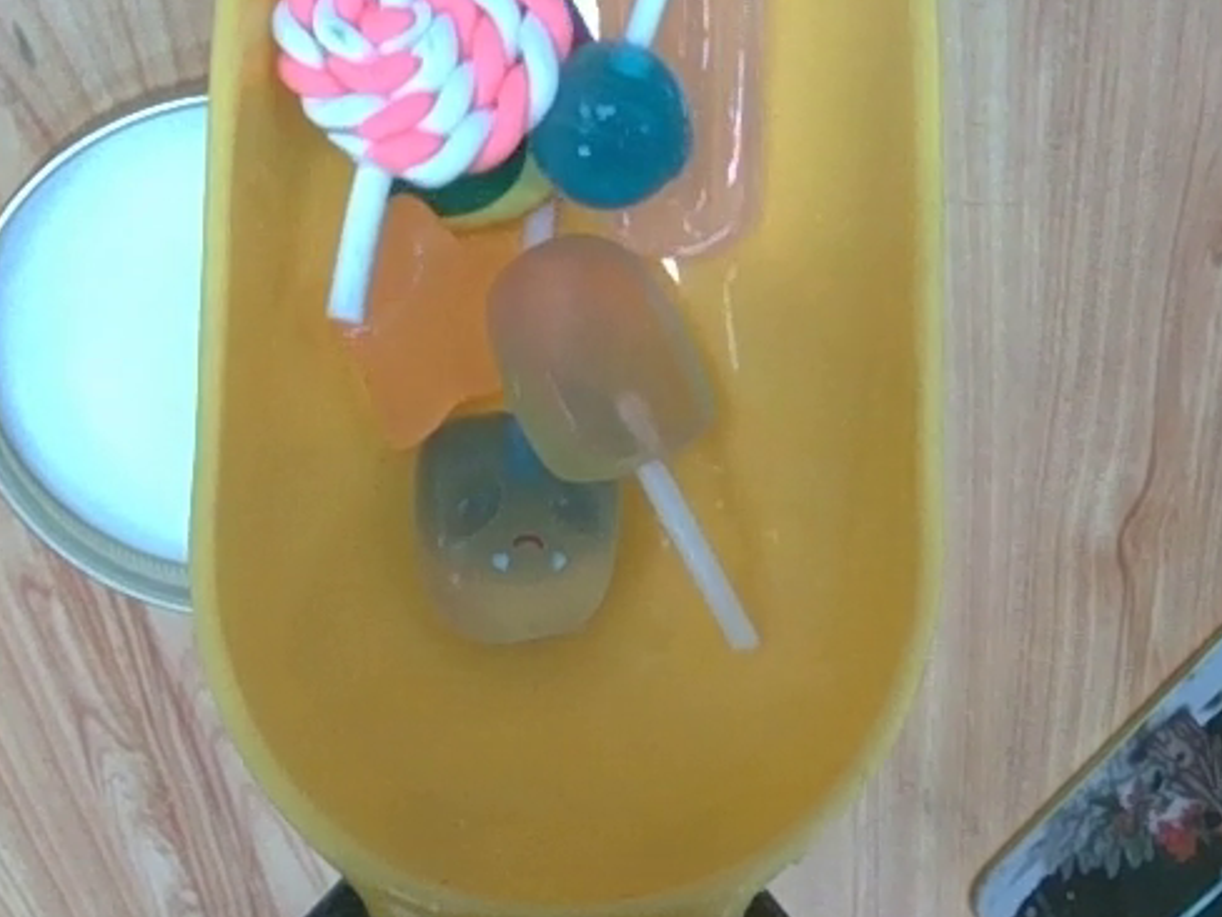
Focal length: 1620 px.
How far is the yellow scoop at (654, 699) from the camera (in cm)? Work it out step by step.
Physical size ≈ 5.2 cm
Edges: (219, 699), (905, 699)
Apparent size = 905 − 219 = 686 px
Depth = focal length × physical size / apparent size = 1620 × 5.2 / 686 = 12.3 cm
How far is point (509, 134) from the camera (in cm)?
13.0
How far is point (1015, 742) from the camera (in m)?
0.338
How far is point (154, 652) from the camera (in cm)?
27.8
